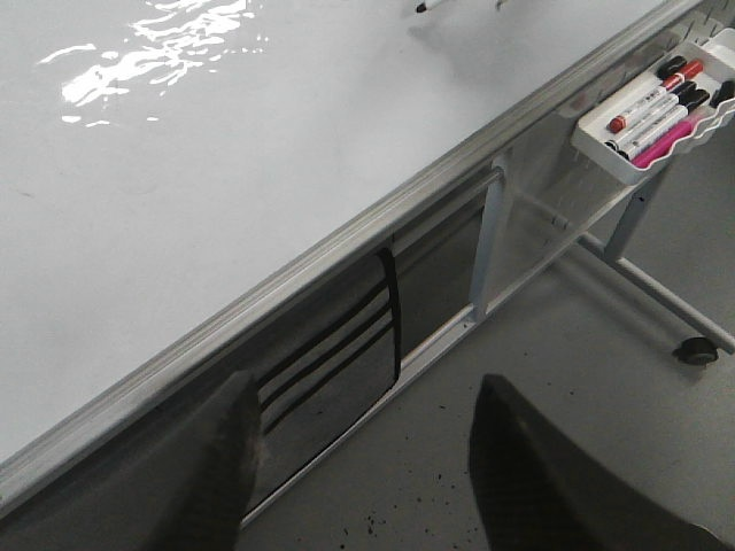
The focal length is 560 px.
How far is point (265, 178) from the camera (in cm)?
31.8
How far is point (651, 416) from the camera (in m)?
1.096
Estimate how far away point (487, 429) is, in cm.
10.3
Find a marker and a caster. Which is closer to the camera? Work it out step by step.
Marker: pixel (636, 111), depth ≈ 58.9 cm
Caster: pixel (697, 350), depth ≈ 113.2 cm
Depths: 58.9 < 113.2
Answer: marker
